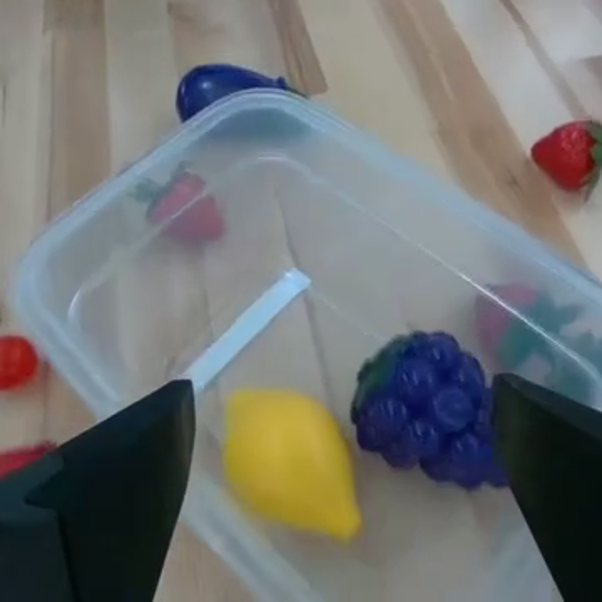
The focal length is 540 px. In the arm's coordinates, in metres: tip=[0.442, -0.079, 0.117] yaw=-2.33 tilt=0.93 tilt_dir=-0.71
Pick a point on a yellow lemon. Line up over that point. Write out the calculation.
Yellow lemon: at (285, 460)
Going straight down, the gripper lands at: (337, 502)
Offset right in the image ≈ -0.017 m
Offset up in the image ≈ 0.012 m
Image right, in the arm's axes = (cos(yaw), sin(yaw)) = (cos(-2.33), sin(-2.33)) = (-0.688, -0.725)
Image up, in the arm's axes = (-sin(yaw), cos(yaw)) = (0.725, -0.688)
Move = offset right × image right + offset up × image up = -0.017 × (-0.688, -0.725) + 0.012 × (0.725, -0.688) = (0.020, 0.004) m
Goal = tip + move = (0.442, -0.079) + (0.020, 0.004) = (0.462, -0.075) m
Length of the move = √(0.020² + 0.004²) = 0.02040 m
Lined up to begin with (within 0.02 m)? 0.02040 ≥ 0.02, so no
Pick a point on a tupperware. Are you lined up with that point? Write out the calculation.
Tupperware: at (535, 318)
Going straight down, the gripper lands at: (337, 502)
Offset right in the image ≈ 0.065 m
Offset up in the image ≈ 0.048 m
Image right, in the arm's axes = (cos(yaw), sin(yaw)) = (cos(-2.33), sin(-2.33)) = (-0.688, -0.725)
Image up, in the arm's axes = (-sin(yaw), cos(yaw)) = (0.725, -0.688)
Move = offset right × image right + offset up × image up = 0.065 × (-0.688, -0.725) + 0.048 × (0.725, -0.688) = (-0.010, -0.080) m
Goal = tip + move = (0.442, -0.079) + (-0.010, -0.080) = (0.432, -0.159) m
Length of the move = √((-0.010)² + (-0.080)²) = 0.081 m
Lined up (within 0.02 m)? 0.081 ≥ 0.02, so no
